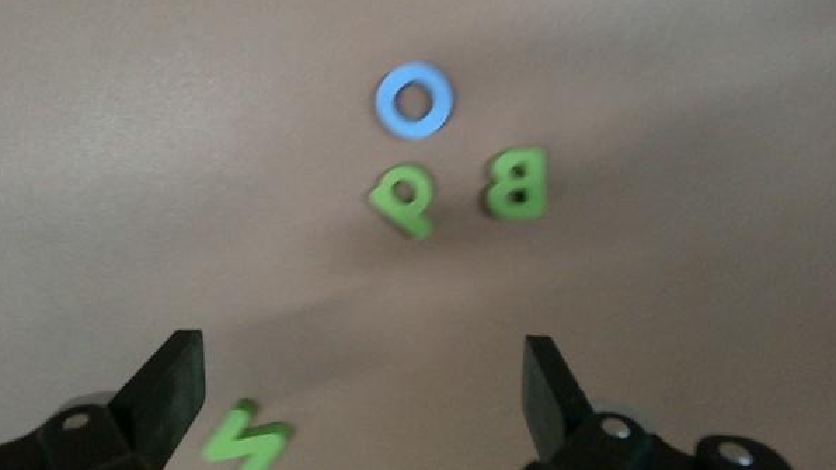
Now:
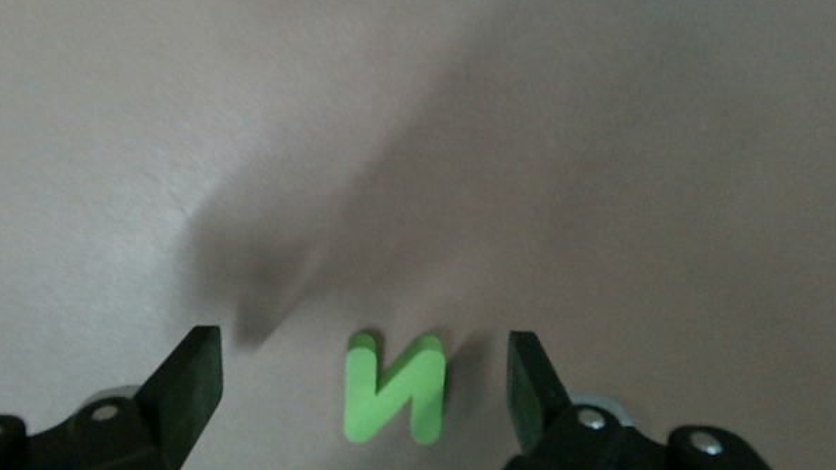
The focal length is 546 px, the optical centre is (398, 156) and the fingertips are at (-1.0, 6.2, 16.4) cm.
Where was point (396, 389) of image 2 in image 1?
[246, 444]
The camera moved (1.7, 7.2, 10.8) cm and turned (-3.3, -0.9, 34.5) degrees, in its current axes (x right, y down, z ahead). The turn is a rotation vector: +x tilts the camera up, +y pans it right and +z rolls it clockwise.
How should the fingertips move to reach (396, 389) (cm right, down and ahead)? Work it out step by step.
Same point in image 1: (246, 444)
Lens distortion: too large to triangulate
Estimated depth ≈ 16.3 cm
Right of the camera = (x - centre x) · depth / focal length = (396 - 398) · 16.3 / 546 = -0.1 cm
Down from the camera = (y - centre y) · depth / focal length = (389 - 156) · 16.3 / 546 = 7.0 cm
From the fingertips = (right, down, depth) - fingertips = (-0.1, 7.0, 16.3) - (-1.0, 6.2, 16.4) = (0.9, 0.8, -0.1) cm
Between the fingers? yes
